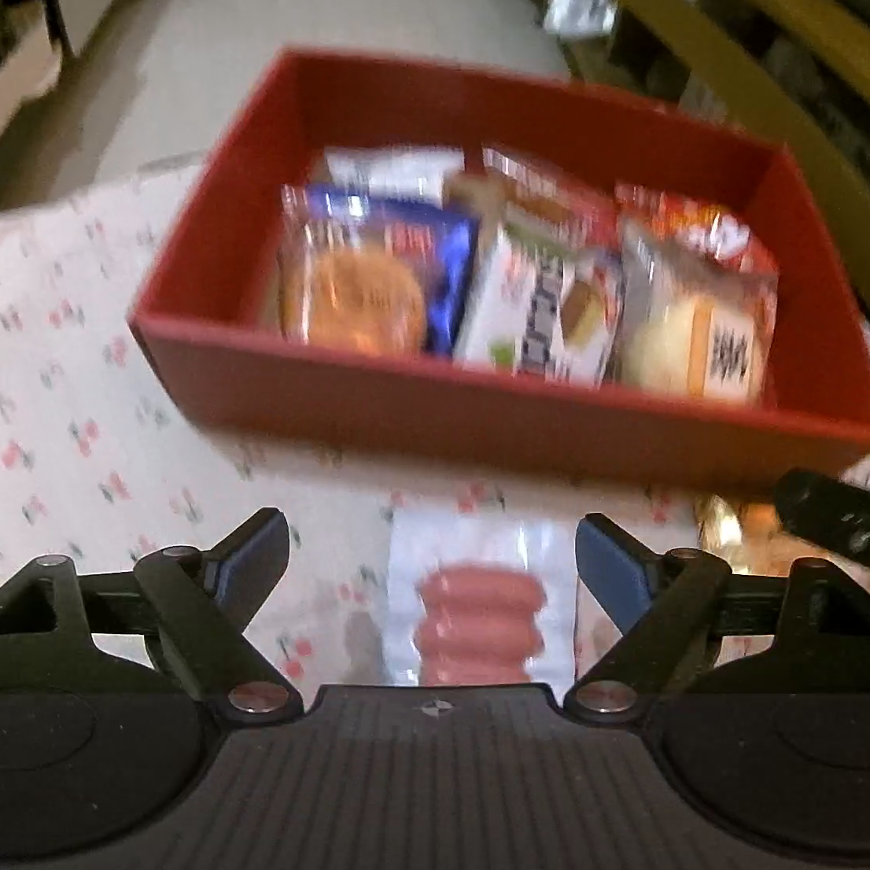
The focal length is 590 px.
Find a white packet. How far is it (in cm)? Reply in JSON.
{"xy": [378, 171], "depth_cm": 27.2}
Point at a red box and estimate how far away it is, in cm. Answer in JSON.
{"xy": [230, 370], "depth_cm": 18.5}
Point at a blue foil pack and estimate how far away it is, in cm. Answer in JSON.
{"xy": [435, 238], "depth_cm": 22.8}
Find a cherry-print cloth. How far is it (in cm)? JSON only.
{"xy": [6, 426], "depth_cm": 21.4}
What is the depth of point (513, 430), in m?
0.20
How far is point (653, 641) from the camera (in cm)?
7.1
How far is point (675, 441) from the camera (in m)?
0.19
